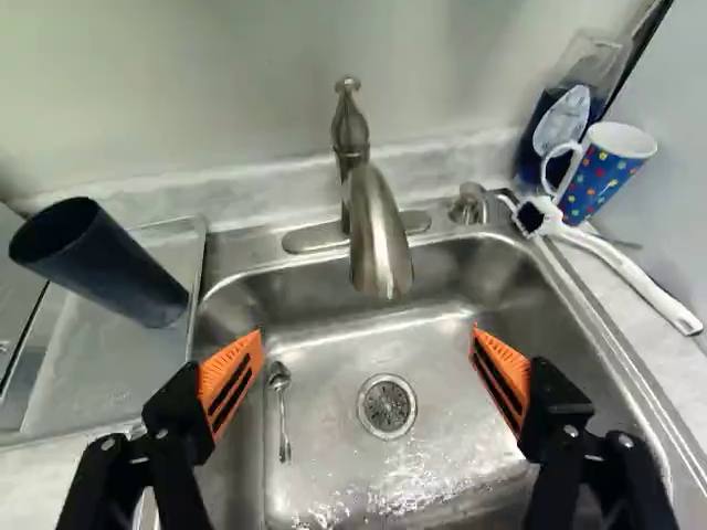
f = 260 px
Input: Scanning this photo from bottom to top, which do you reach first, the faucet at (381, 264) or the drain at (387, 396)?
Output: The drain
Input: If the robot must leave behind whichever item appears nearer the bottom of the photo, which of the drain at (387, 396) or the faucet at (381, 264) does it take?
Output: The faucet
